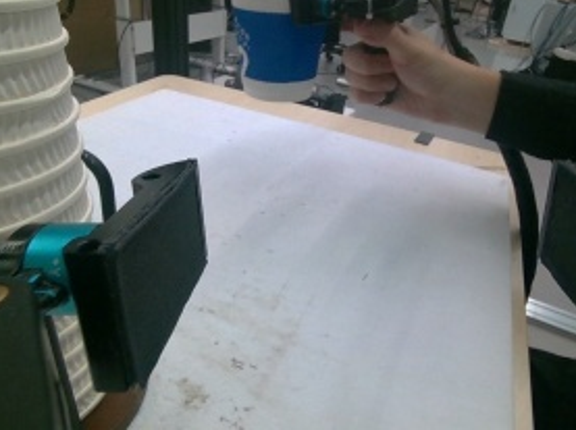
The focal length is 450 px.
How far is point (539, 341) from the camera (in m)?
1.162
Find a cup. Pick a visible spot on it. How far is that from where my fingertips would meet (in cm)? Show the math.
Where the fingertips would meet: pixel (374, 205), depth ≈ 11.2 cm
Cup: pixel (279, 44), depth ≈ 33.0 cm
Forward = object depth − fingertip depth = 33.0 − 11.2 = 21.8 cm
Right of the fingertips ≈ -4.9 cm
Down from the fingertips ≈ -10.5 cm
Distance = √(forward² + right² + down²) = √(21.8² + (-4.9)² + (-10.5)²) = 24.7 cm
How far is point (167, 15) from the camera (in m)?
1.307
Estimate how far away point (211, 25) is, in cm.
255.8
